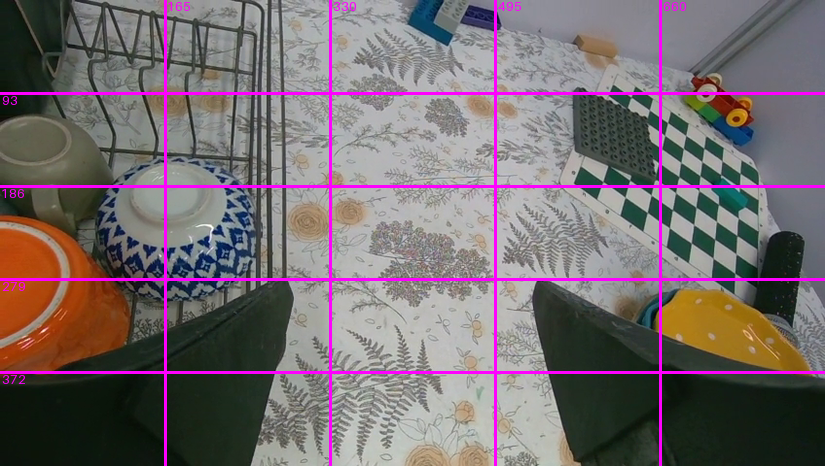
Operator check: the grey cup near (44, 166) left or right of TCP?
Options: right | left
left
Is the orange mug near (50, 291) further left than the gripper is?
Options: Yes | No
Yes
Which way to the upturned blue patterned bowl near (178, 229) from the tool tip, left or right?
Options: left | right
left
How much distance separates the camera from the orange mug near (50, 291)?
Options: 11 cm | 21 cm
21 cm
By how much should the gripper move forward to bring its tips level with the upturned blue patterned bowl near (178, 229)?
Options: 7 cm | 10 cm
10 cm
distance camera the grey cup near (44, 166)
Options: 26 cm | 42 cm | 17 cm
26 cm
